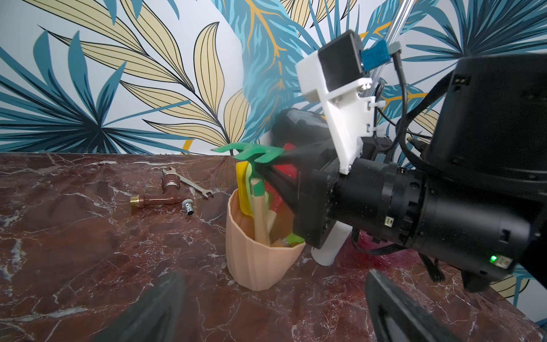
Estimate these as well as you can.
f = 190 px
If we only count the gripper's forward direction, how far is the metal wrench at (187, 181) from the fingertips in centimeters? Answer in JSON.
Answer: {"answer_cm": 35.3}
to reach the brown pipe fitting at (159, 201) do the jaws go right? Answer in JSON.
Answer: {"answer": false}
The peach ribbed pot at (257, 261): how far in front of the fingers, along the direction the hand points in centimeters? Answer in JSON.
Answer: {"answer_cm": 11.7}
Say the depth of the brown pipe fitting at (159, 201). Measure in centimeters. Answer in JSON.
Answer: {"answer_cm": 39.4}
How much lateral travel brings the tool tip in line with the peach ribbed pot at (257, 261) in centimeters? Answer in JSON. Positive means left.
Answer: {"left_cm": 2.1}
